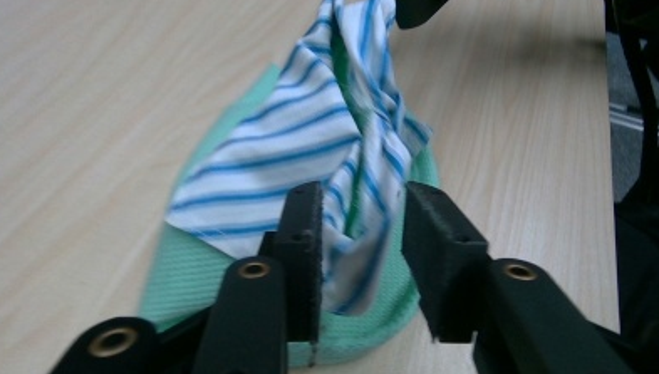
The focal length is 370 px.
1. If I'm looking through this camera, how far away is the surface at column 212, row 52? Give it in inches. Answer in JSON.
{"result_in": 10.5}
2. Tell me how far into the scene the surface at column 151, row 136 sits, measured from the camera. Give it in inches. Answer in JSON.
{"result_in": 8.7}
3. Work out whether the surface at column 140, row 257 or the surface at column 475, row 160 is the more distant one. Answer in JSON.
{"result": "surface at column 475, row 160"}
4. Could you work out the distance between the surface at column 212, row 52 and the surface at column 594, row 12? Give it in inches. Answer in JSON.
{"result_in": 12.8}
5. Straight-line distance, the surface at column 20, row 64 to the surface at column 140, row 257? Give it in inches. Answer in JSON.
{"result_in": 7.3}
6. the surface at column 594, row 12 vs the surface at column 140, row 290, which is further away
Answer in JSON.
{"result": "surface at column 594, row 12"}
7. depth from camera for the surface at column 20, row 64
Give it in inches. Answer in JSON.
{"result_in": 10.0}
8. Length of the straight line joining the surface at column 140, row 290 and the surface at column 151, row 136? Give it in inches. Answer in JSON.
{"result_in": 3.8}
